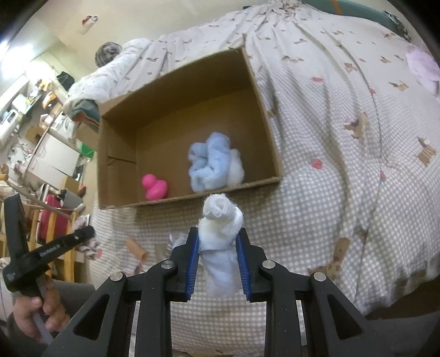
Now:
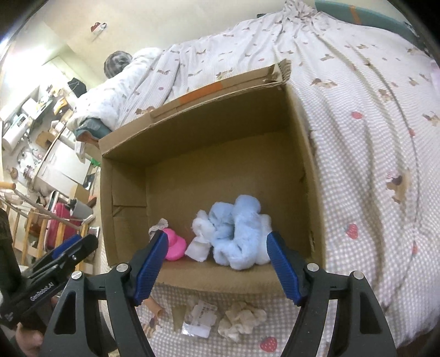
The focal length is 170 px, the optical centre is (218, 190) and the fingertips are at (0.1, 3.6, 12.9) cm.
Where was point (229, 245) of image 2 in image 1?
[204, 169]
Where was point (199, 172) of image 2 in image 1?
[181, 126]
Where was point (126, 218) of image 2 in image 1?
[118, 169]
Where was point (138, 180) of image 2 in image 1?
[129, 141]
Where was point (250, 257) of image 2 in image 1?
[221, 172]
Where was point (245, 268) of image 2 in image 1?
[218, 187]
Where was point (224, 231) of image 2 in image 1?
[200, 163]
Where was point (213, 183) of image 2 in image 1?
[192, 132]
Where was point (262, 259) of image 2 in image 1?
[232, 181]
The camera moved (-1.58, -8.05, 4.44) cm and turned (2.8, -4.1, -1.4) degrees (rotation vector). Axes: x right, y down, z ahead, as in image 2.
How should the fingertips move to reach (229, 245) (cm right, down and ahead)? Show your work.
Same point in image 1: (204, 169)
Lens distortion: small
Corrected for the turn = (204, 169) rotated by (-2.8, 4.1, 1.4) degrees = (217, 177)
Disparity in y = 177 - 245 = -68 px
Pixels from centre = 177 - 190 = -13 px
Depth = (focal length * move down - pixels from centre * move ahead) / disparity = (170 * (-8.05) - (-13) * 4.44) / (-68) = (-1368.5 - (-57.72)) / (-68) = -1310.78 / (-68) = 19.3 cm
Right of the camera ≈ 1.3 cm
Down from the camera ≈ 6.5 cm
Offset = (right, down, depth) - fingertips = (1.3, 6.5, 19.3) - (0.1, 3.6, 12.9) = (1.2, 2.9, 6.4) cm
Between the fingers? no
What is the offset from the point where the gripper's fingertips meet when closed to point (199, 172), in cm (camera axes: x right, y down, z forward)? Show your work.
Same point in image 1: (181, 126)
Lens distortion: too large to triangulate
Estimated depth ≈ 26.9 cm
Right of the camera = (x - centre x) * depth / focal length = (199 - 218) * 26.9 / 170 = -3.0 cm
Down from the camera = (y - centre y) * depth / focal length = (172 - 190) * 26.9 / 170 = -2.8 cm
Offset = (right, down, depth) - fingertips = (-3.0, -2.8, 26.9) - (0.1, 3.6, 12.9) = (-3.1, -6.4, 14.0) cm
Between the fingers? no
